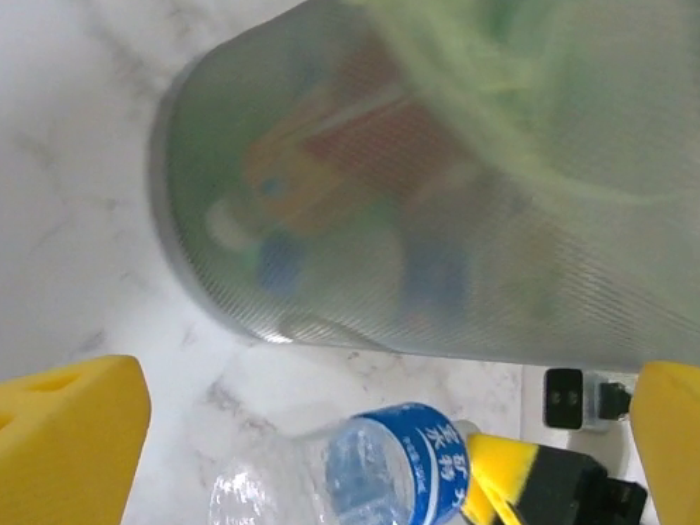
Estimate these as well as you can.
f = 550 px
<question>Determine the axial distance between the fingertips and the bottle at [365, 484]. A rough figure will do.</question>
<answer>Approx. 10cm</answer>
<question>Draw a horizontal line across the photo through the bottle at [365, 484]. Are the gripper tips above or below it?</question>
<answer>Above</answer>
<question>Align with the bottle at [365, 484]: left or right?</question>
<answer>Left</answer>
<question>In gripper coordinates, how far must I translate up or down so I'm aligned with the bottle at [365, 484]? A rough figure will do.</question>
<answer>Down by 17cm</answer>
